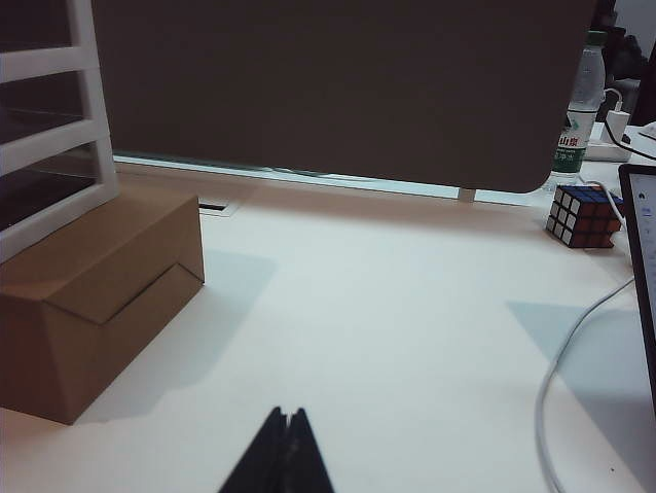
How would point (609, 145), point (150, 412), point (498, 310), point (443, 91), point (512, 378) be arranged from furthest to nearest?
point (609, 145)
point (443, 91)
point (498, 310)
point (512, 378)
point (150, 412)

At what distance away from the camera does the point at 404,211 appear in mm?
635

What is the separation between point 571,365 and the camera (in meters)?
0.371

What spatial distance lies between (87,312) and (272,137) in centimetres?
43.5

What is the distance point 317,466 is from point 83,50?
334 millimetres

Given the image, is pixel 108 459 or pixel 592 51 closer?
pixel 108 459

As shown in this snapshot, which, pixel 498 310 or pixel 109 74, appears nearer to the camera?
pixel 498 310

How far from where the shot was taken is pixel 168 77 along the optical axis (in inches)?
25.92

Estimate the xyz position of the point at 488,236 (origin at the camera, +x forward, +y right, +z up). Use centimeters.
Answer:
(57.9, 20.0, 1.3)

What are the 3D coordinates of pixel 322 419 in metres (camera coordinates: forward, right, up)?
(0.309, -0.004, -0.114)

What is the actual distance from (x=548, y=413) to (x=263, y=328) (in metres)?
0.222

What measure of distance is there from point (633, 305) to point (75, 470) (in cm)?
48.6

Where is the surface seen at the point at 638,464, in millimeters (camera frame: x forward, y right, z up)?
(289, 194, -136)

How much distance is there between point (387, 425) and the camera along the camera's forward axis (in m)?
0.307

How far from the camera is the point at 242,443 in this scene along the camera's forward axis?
11.38 inches

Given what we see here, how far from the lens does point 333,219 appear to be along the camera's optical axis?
0.597 metres

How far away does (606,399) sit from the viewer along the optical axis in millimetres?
340

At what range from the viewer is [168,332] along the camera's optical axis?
37.8 centimetres

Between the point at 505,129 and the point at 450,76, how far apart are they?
0.324 ft

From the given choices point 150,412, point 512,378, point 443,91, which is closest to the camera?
point 150,412

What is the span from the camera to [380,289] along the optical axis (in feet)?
1.494

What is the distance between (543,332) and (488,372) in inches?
3.26

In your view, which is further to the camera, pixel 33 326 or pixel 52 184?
pixel 52 184
